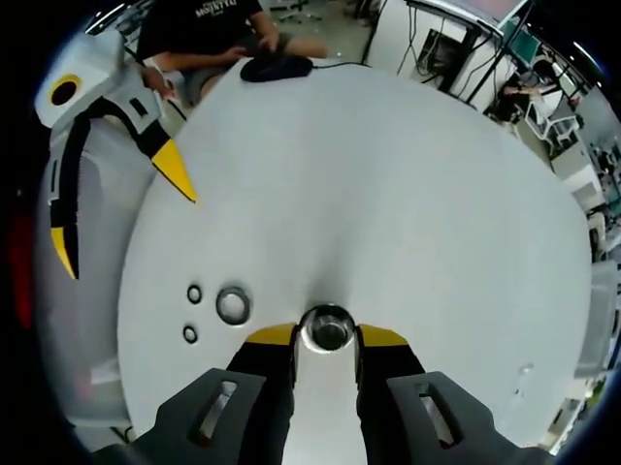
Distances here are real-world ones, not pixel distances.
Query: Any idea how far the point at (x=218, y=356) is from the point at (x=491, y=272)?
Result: About 30.0 centimeters
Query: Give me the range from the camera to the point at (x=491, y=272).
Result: About 17.4 centimeters
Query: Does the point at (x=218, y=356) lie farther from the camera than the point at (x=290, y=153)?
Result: Nope
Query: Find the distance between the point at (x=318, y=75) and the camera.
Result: About 24.0 centimeters
